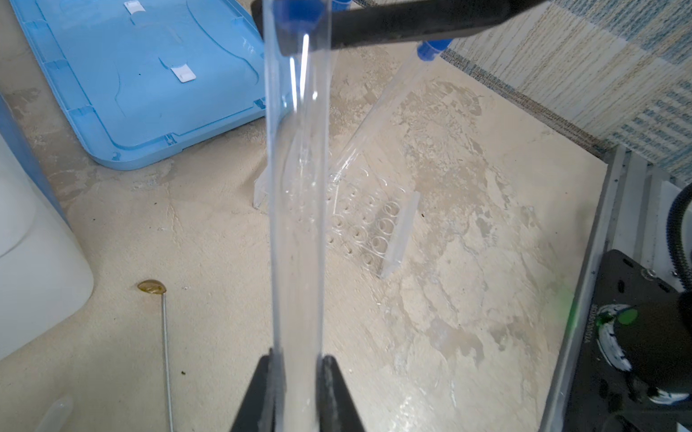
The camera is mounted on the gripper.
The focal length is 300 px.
When the point at (360, 387) and the point at (203, 48) are compared by camera distance, the farther is the point at (203, 48).
Between the point at (129, 225) and the point at (625, 400), the nearer to the camera turns out to be the point at (129, 225).
Of the point at (211, 121) and the point at (479, 215), the more distant from the viewpoint is the point at (479, 215).
From where the picture was taken, the point at (375, 301) is about 264 mm away.
